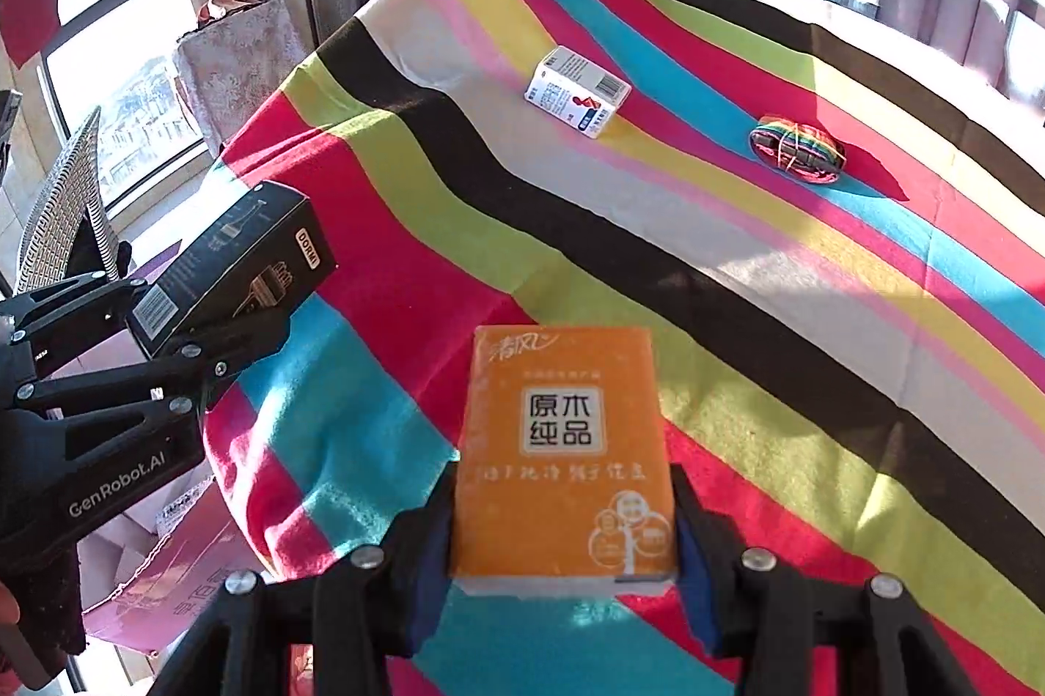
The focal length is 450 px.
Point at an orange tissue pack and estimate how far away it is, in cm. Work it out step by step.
Location: (562, 455)
Opposite edges: (460, 457), (669, 463)
Span in the image = √((669 − 460)² + (463 − 457)²) = 209 px
Actual span ≈ 5.0 cm
Depth = focal length × actual span / span in the image = 450 × 5.0 / 209 = 10.8 cm
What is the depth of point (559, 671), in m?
0.117
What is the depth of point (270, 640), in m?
0.055
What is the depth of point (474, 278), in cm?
22.5
